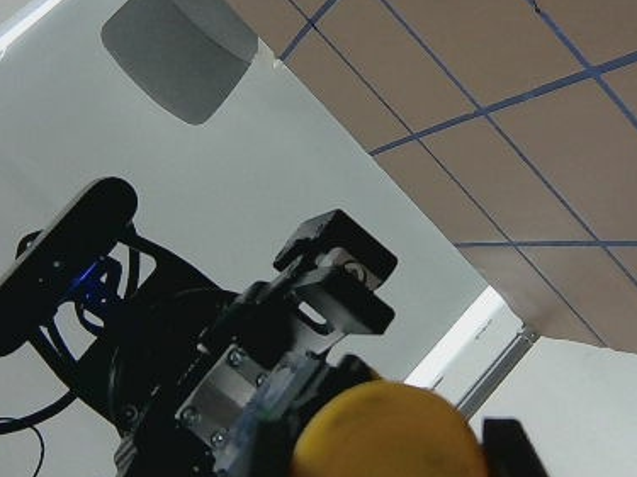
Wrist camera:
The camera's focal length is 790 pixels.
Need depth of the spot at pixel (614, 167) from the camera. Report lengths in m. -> I'd estimate 0.878 m.
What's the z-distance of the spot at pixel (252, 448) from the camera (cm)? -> The spot at pixel (252, 448) sits about 14.8 cm away.
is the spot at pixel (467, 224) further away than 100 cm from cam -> Yes
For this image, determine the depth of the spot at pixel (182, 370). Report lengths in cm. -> 30.6 cm, roughly.
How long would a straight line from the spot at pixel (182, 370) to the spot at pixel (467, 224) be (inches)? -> Estimated: 43.4 in.
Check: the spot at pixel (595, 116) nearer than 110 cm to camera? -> Yes
